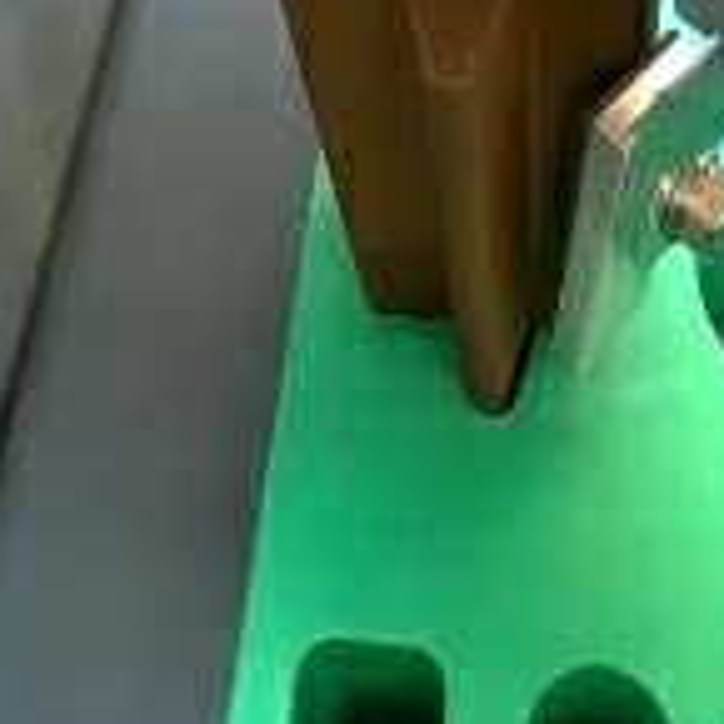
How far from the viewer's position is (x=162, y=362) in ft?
0.772

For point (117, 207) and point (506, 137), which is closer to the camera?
point (506, 137)

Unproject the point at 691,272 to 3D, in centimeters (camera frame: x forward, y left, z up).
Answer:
(16.1, -7.0, 1.4)

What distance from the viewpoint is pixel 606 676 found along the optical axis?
0.133 m

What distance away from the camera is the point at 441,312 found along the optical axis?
6.07 inches

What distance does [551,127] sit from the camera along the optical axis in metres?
0.121

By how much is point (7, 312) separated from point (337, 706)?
148mm

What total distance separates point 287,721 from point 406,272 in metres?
0.064

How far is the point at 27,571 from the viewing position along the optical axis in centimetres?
21.5

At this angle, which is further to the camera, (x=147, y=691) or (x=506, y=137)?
(x=147, y=691)

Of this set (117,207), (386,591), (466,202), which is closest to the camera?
(466,202)

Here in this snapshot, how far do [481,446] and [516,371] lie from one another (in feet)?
0.041

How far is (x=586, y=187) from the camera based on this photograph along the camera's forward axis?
0.113m

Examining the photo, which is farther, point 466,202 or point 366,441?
point 366,441

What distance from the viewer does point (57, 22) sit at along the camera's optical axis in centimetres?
27.6

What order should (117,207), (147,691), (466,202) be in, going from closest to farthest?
(466,202)
(147,691)
(117,207)

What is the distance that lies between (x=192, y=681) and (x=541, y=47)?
144 mm

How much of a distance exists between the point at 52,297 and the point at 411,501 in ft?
0.505

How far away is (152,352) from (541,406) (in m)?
0.131

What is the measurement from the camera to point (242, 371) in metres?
0.231

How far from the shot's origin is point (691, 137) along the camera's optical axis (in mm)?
104

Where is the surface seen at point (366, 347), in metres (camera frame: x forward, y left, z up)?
(0.156, -0.001, 0.002)

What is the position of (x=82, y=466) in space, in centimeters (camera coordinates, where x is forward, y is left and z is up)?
(22.5, 7.8, -2.2)
